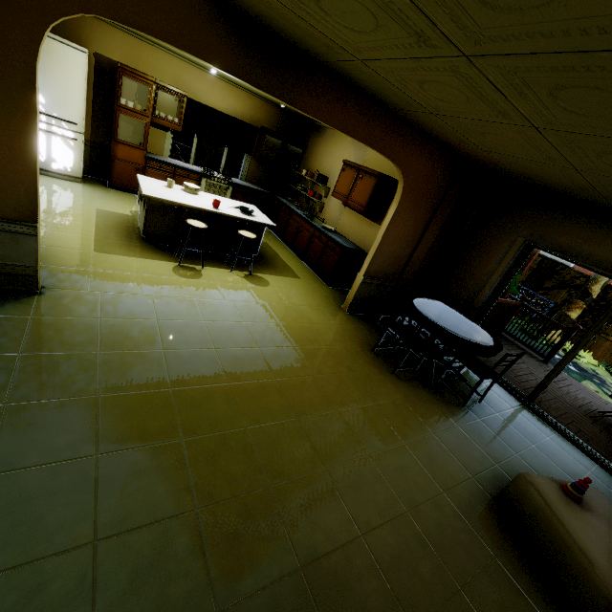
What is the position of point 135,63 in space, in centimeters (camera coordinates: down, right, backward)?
(-476, -335, -601)

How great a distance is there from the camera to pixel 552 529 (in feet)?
7.71

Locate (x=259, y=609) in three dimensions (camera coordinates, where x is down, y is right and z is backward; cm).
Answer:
(156, -24, -157)

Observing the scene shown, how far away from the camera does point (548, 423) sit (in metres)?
4.40

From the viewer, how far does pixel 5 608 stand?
4.20 ft

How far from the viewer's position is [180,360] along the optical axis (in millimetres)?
2867

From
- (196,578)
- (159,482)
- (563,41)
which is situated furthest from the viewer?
(159,482)

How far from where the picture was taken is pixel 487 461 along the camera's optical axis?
3.22 meters

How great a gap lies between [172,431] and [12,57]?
112 inches

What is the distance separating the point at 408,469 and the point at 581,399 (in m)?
5.24

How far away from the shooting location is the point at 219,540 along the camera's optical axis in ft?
5.77

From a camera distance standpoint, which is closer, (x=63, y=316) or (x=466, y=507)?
(x=466, y=507)

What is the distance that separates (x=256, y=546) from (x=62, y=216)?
508cm

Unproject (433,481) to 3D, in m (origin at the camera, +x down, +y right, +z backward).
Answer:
(1.56, 1.13, -2.72)

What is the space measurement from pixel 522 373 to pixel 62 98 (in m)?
9.61

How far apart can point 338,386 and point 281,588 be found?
1905mm

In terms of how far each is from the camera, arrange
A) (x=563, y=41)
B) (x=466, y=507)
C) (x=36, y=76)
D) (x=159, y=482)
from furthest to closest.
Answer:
(x=466, y=507), (x=36, y=76), (x=159, y=482), (x=563, y=41)

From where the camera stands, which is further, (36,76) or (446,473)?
(446,473)

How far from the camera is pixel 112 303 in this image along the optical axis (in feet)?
10.6

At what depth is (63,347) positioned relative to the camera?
2.52 m

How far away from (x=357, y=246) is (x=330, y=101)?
3.10 m

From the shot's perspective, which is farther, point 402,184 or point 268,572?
point 402,184

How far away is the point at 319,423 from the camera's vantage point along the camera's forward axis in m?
2.83
